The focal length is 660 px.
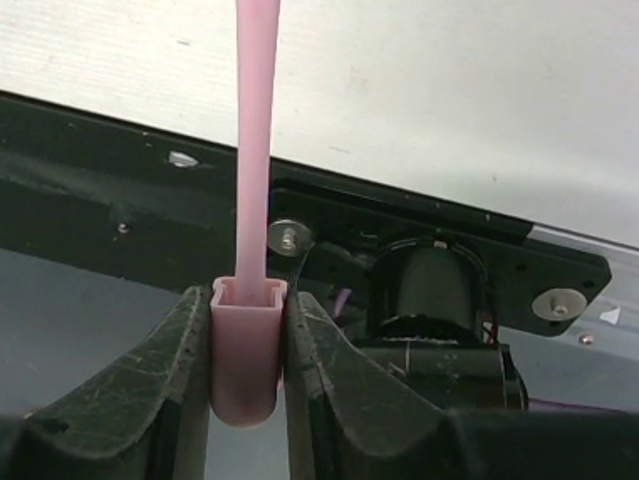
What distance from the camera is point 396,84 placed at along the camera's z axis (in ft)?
1.040

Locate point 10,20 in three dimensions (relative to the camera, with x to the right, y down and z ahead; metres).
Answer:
(-0.153, -0.109, 0.310)

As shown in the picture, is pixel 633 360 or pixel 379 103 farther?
pixel 633 360

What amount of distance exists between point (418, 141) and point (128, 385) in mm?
274

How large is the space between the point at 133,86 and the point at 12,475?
1.065 ft

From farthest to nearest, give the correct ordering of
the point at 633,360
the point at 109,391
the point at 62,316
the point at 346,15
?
the point at 62,316 → the point at 633,360 → the point at 346,15 → the point at 109,391

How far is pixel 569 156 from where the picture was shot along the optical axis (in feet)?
1.105

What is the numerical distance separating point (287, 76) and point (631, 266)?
22.4 centimetres

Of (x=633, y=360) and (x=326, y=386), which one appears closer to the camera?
(x=326, y=386)

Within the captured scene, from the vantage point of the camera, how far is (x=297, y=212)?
366 millimetres

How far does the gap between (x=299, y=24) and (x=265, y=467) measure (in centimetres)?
46.9

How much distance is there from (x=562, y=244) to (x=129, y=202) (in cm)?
25.2

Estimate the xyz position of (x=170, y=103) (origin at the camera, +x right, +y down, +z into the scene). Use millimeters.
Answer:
(-78, -71, 338)

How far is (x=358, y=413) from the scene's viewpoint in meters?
0.079

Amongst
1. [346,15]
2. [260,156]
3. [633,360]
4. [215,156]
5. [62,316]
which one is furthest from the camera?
[62,316]

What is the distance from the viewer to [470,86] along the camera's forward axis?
0.313 metres

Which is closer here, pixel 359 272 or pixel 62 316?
pixel 359 272

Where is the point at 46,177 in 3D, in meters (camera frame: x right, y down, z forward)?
(-0.165, -0.038, 0.385)

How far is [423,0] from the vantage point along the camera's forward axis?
28.5 cm

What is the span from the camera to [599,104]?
0.314 meters

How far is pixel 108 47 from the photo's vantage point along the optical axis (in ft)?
1.040

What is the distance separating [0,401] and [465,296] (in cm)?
47.8

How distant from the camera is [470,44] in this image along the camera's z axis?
298 millimetres
